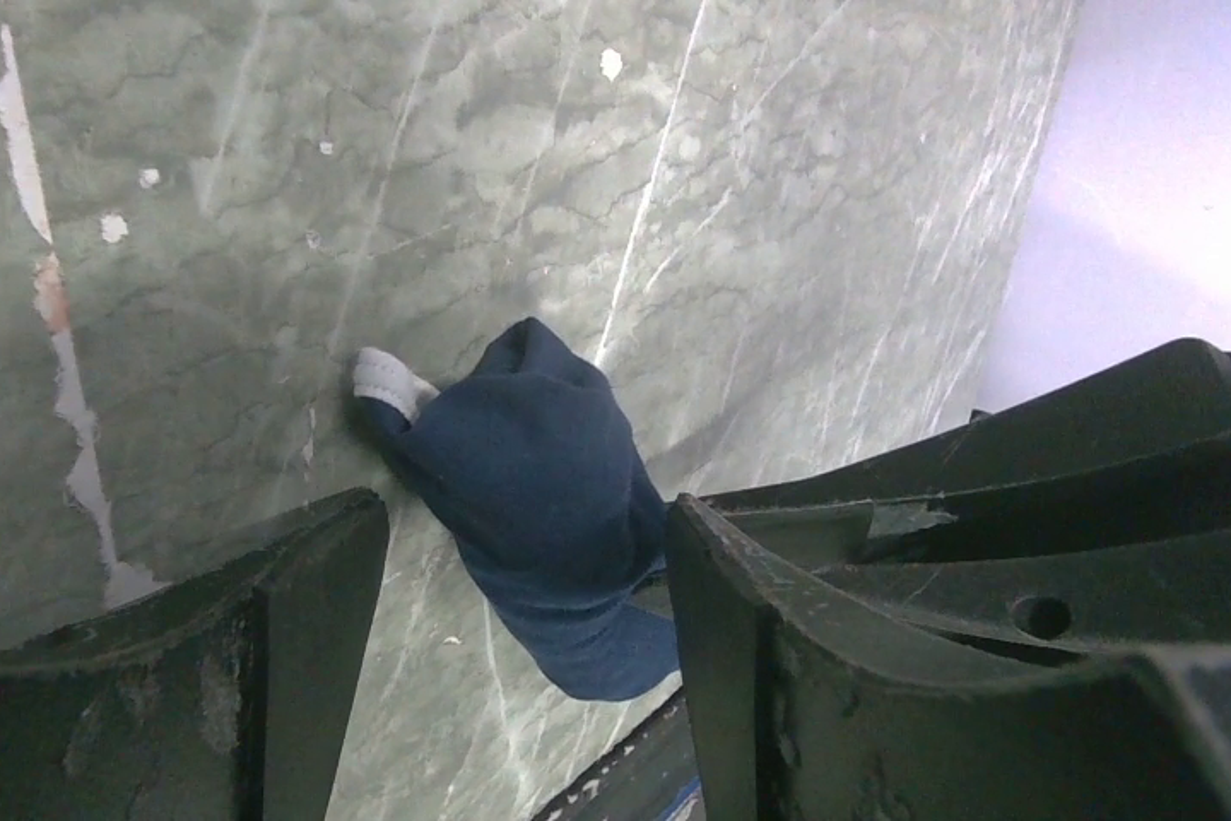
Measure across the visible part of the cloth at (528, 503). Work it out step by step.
Real span ≈ 4.4 cm
Endpoints: (459, 553), (630, 431)
Apparent span = √((630 − 459)² + (553 − 431)²) = 210 px
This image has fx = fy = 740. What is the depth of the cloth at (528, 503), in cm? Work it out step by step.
Depth = focal length × real span ÷ apparent span = 740 × 4.4 ÷ 210 = 15.5 cm
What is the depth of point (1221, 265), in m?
0.49
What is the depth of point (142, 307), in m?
0.11
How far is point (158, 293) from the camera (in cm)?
10.9
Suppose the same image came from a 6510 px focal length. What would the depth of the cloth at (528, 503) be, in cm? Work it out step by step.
Depth = focal length × real span ÷ apparent span = 6510 × 4.4 ÷ 210 = 136.4 cm
